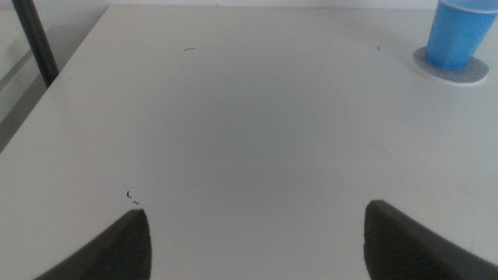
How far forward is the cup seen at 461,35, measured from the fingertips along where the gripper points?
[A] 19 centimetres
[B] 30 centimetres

[B] 30 centimetres

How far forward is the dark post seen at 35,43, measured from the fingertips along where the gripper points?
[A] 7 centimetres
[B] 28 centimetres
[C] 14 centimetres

[B] 28 centimetres

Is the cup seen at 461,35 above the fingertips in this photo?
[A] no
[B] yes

[B] yes

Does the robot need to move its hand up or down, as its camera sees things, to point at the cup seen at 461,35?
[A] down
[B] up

[B] up

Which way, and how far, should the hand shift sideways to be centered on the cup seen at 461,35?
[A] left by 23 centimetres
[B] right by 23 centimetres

[B] right by 23 centimetres

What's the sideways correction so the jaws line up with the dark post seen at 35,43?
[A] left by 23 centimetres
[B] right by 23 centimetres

[A] left by 23 centimetres

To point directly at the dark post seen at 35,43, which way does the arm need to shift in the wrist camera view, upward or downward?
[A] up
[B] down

[A] up

